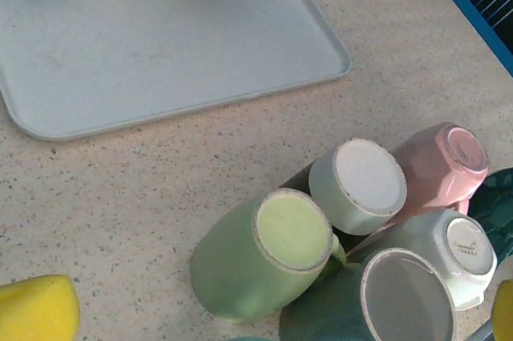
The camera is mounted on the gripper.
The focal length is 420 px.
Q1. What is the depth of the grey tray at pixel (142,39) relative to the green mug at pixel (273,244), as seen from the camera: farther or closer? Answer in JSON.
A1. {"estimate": "farther"}

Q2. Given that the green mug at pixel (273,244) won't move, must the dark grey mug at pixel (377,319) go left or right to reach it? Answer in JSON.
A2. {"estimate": "left"}

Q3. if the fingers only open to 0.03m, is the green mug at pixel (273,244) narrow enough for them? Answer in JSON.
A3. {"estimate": false}

